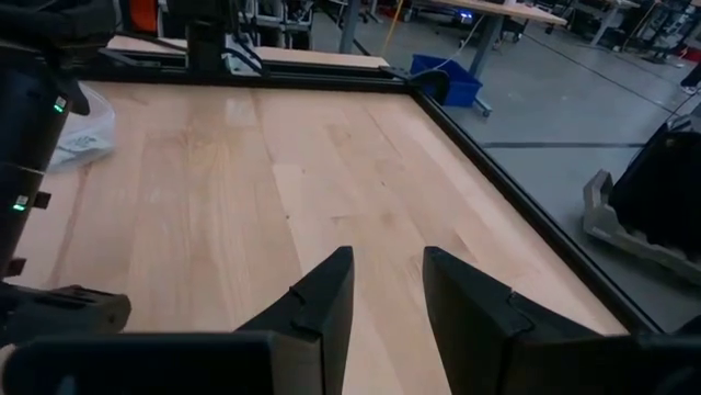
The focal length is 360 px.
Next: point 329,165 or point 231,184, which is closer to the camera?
The closer one is point 231,184.
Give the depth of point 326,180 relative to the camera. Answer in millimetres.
434 millimetres, roughly.
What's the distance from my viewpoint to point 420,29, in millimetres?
Roughly 3990 millimetres.
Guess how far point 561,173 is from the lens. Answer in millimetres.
2341 millimetres or so.
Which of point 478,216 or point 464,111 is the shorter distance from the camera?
Should be point 478,216.
